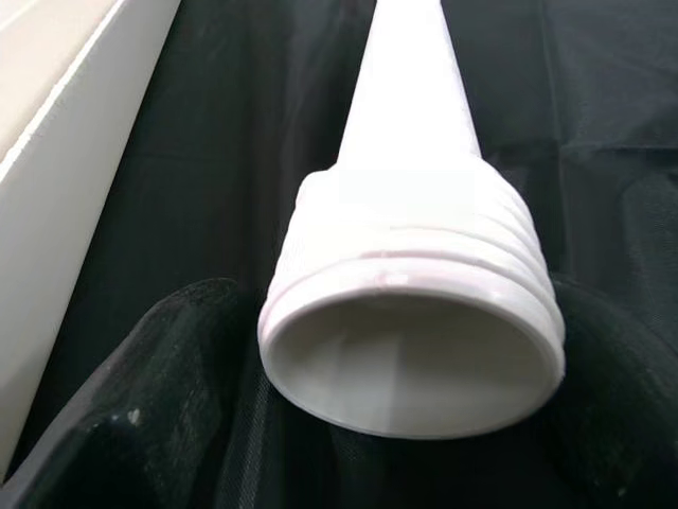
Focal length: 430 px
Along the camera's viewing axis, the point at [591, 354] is 6.5 cm out.
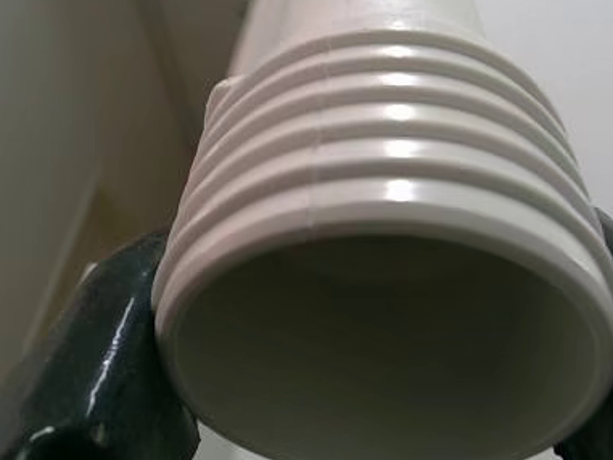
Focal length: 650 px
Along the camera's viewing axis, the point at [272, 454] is 7.6 cm out.
